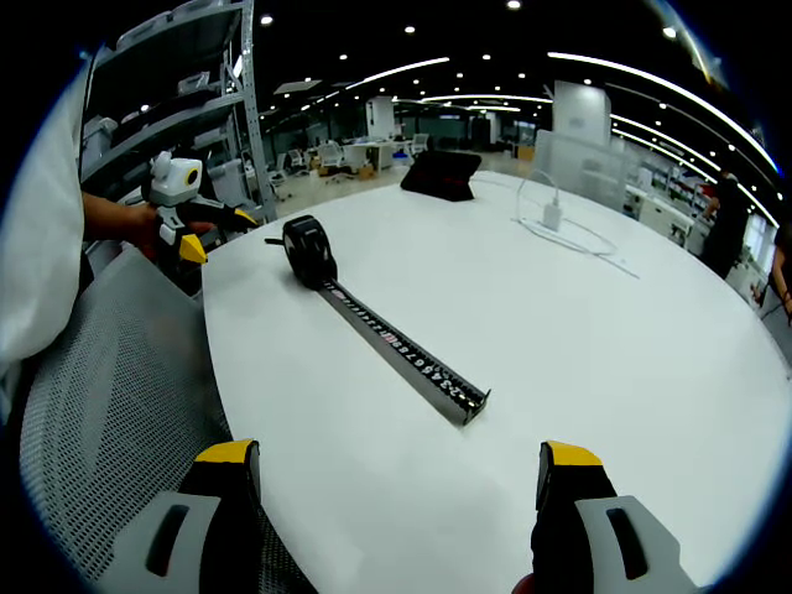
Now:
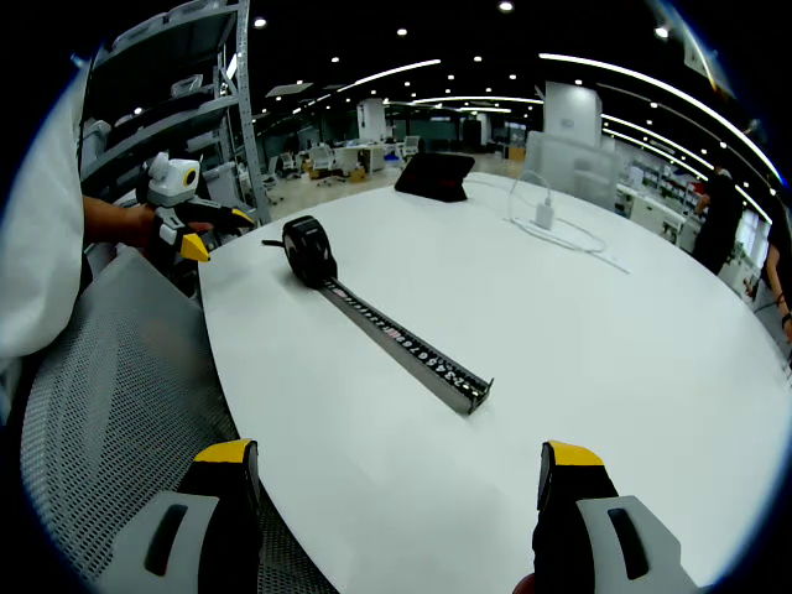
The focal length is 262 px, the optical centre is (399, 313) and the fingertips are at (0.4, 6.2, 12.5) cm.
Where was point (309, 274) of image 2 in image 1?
[308, 274]
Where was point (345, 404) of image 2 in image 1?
[340, 409]
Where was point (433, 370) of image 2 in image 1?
[429, 378]
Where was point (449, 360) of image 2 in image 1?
[446, 368]
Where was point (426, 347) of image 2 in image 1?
[422, 353]
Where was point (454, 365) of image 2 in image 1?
[451, 374]
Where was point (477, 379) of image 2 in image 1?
[473, 389]
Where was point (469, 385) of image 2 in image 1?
[465, 395]
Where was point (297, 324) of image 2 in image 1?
[297, 329]
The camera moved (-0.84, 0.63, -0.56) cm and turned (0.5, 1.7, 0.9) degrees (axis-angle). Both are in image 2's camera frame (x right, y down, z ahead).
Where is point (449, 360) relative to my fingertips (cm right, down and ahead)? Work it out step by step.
In image 1: (446, 368)
Lens distortion: small
Without the rotation = (446, 368) rotated by (-0.5, -1.7, -0.9) degrees = (439, 369)
Shift in x = 439 − 449 = -10 px
Pixels from centre = 439 − 399 = 40 px
Depth = (focal length × move right − pixels from centre × move ahead) ÷ shift = (262 × (-0.84) − 40 × (-0.56)) ÷ (-10) = (-220.08 − (-22.4)) ÷ (-10) = -197.68 ÷ (-10) = 19.8 cm
Right of the camera = (x − centre x) × depth ÷ focal length = (449 − 399) × 19.8 ÷ 262 = 3.8 cm
Down from the camera = (y − centre y) × depth ÷ focal length = (360 − 313) × 19.8 ÷ 262 = 3.6 cm
From the fingertips = (right, down, depth) − fingertips = (3.8, 3.6, 19.8) − (0.4, 6.2, 12.5) = (3.4, -2.6, 7.3) cm
Between the fingers? no
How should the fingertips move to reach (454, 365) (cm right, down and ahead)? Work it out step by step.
In image 1: (451, 374)
Lens distortion: small
Without the rotation = (451, 374) rotated by (-0.5, -1.7, -0.9) degrees = (444, 375)
Shift in x = 444 − 454 = -10 px
Pixels from centre = 444 − 399 = 45 px
Depth = (focal length × move right − pixels from centre × move ahead) ÷ shift = (262 × (-0.84) − 45 × (-0.56)) ÷ (-10) = (-220.08 − (-25.2)) ÷ (-10) = -194.88 ÷ (-10) = 19.5 cm
Right of the camera ≈ 4.2 cm
Down from the camera ≈ 4.0 cm
From the fingertips = (right, down, depth) − fingertips = (4.2, 4.0, 19.5) − (0.4, 6.2, 12.5) = (3.8, -2.2, 7.0) cm
Between the fingers? no
